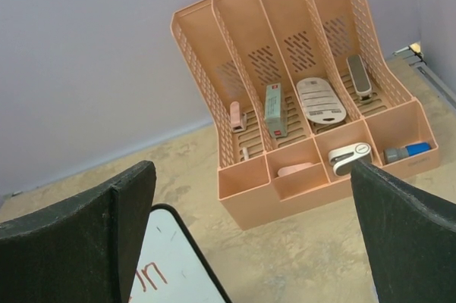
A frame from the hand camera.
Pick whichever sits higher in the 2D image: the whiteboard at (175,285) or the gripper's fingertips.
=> the gripper's fingertips
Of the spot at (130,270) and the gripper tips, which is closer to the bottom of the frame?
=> the spot at (130,270)
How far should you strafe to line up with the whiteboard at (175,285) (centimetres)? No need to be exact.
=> left 9cm
